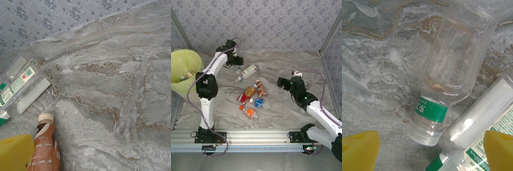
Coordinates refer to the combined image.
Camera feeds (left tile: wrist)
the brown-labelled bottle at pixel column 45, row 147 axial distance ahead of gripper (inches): 4.3
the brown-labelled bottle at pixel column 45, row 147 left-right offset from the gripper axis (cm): left: 10.1
